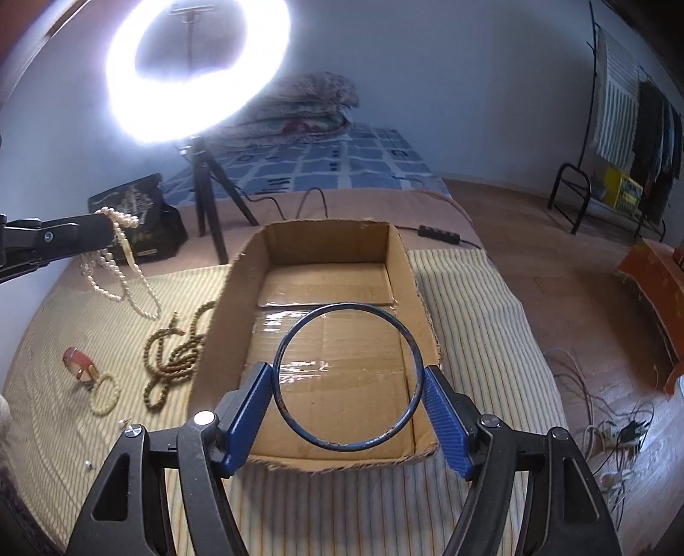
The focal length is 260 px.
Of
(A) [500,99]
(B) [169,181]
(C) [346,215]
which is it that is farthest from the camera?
(A) [500,99]

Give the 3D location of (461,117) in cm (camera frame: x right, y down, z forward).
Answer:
(70.7, -108.4, 120.5)

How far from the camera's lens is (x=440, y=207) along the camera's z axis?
48.6 cm

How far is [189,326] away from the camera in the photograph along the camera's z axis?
27.7 centimetres

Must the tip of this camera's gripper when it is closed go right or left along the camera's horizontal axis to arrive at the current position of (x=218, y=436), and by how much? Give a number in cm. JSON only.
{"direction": "left", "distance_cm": 3.9}

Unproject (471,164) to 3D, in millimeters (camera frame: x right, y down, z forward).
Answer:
(831, -869, 1418)

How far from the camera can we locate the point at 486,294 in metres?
0.303

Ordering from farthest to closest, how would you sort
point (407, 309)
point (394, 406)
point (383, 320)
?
point (383, 320) → point (407, 309) → point (394, 406)

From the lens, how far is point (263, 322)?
0.274 m

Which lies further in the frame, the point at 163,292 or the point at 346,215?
the point at 346,215

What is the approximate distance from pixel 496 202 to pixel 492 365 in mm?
1455

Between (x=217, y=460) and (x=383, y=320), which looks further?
(x=383, y=320)

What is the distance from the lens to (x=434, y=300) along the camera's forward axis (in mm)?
296

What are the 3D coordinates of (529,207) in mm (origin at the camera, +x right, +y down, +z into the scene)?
(1179, -572, 1301)

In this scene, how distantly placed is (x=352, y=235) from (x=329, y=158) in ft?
1.949

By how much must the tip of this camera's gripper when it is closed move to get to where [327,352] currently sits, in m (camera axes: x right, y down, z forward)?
(-0.017, 0.017, 0.119)

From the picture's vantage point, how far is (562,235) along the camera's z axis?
107.9 centimetres

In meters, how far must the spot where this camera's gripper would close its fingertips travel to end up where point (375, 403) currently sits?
0.100

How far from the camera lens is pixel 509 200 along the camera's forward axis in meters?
1.343

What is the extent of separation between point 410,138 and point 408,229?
1.296 meters

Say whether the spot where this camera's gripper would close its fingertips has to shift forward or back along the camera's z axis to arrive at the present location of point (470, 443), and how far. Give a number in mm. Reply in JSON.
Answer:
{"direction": "back", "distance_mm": 67}

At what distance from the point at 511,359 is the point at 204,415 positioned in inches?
11.22

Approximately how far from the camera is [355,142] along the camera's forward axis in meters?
0.955

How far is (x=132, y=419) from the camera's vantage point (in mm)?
187

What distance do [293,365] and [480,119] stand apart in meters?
1.737

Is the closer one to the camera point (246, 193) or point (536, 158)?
point (246, 193)

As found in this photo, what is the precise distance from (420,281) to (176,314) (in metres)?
0.312
